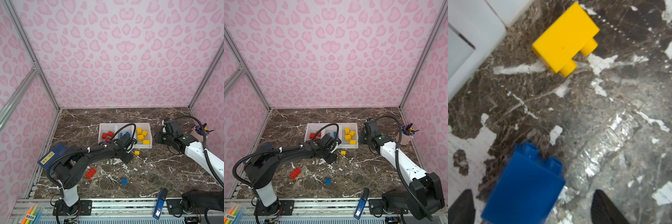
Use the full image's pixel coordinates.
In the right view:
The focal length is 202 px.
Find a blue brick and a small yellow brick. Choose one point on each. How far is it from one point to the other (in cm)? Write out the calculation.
Blue brick: at (523, 193), depth ≈ 10.6 cm
Small yellow brick: at (565, 39), depth ≈ 10.5 cm
Gap in the image plane ≈ 7.8 cm
Depth gap = 10.6 − 10.5 = 0.1 cm
Straight-line distance = √(gap in the image plane² + depth gap²) = √(7.8² + 0.1²) = 7.8 cm
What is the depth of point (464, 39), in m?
0.08
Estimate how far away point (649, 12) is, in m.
0.12
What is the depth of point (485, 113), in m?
0.12
